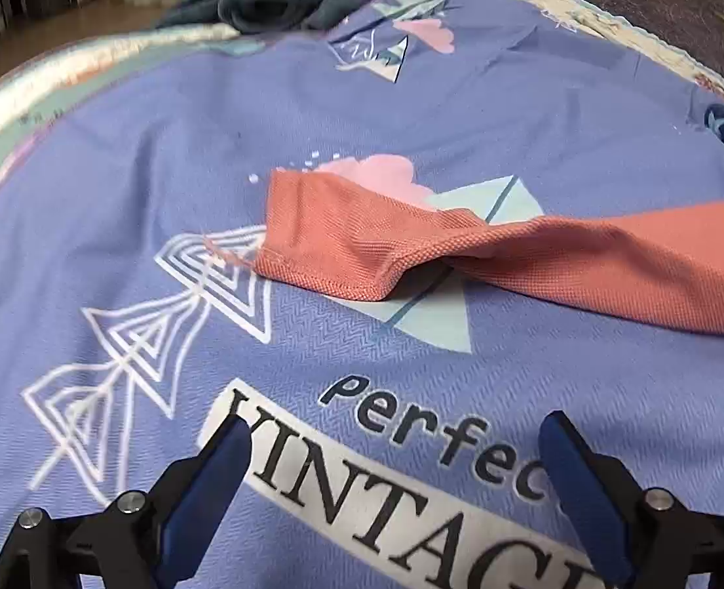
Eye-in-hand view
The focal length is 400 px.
Report the depth value at the purple printed bedsheet at 402,539. In m, please. Just the number.
0.111
what depth is the spot at 708,272 at
In m, please. Just the number.
0.115
How far is the spot at 408,112 from where the picture was taken? In m, please. Just the number.
0.329
Of the spot at 434,26 and the spot at 544,197, which one is farther from the camera?
spot at 434,26
